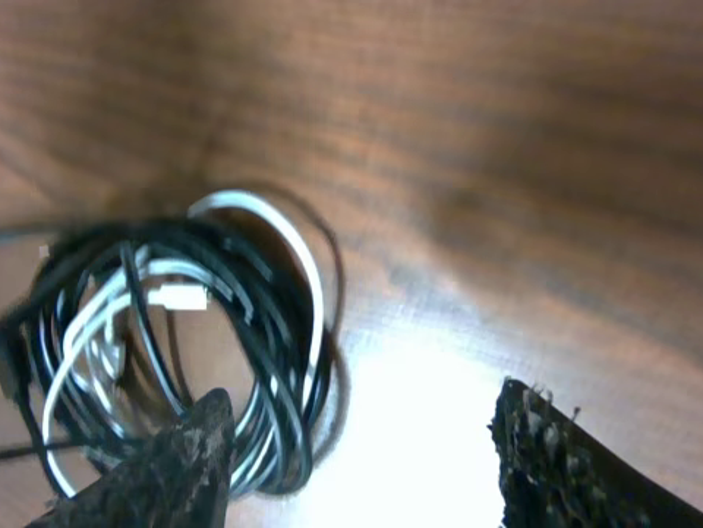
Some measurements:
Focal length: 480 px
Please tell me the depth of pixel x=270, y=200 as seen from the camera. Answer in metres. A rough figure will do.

about 0.18 metres

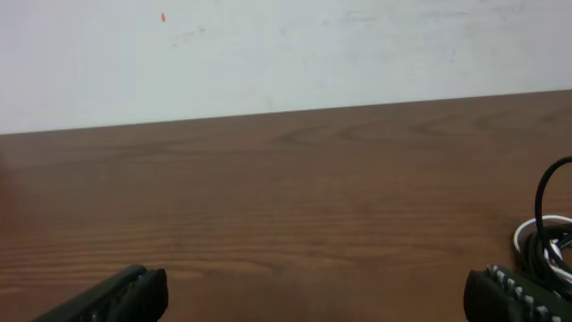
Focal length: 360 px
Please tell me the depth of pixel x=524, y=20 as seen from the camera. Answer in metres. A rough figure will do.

about 0.52 metres

